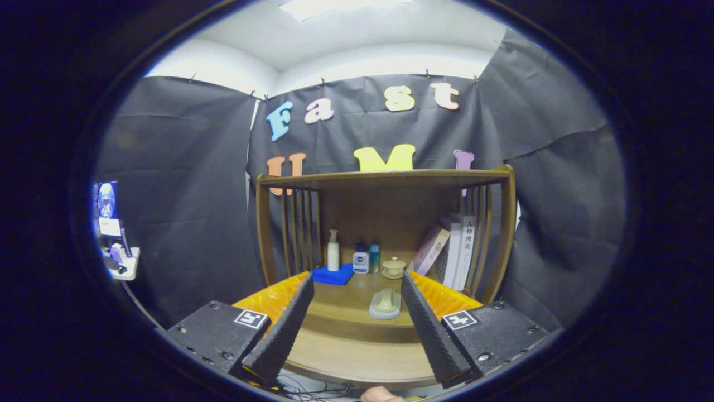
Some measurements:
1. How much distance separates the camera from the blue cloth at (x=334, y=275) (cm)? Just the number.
57.7
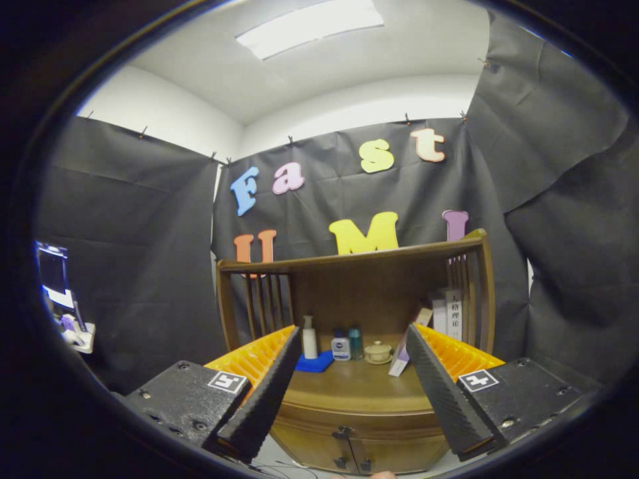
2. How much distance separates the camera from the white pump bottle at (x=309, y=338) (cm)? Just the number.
65.5
